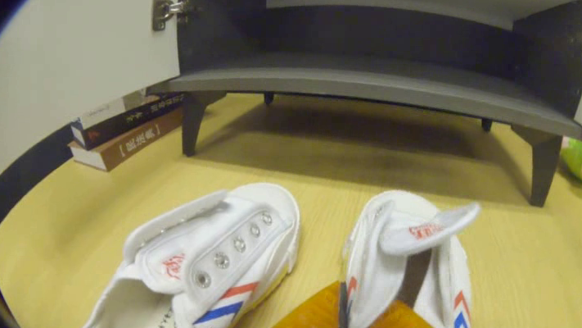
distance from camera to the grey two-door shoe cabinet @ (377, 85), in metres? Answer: Roughly 0.199 m
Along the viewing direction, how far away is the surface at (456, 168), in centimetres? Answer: Roughly 29.4 cm
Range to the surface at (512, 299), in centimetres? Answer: Roughly 12.1 cm
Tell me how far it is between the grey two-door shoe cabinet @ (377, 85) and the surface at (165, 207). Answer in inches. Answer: Roughly 10.1 in
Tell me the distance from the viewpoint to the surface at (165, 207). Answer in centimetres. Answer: Roughly 26.8 cm
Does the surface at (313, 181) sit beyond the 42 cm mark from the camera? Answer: No
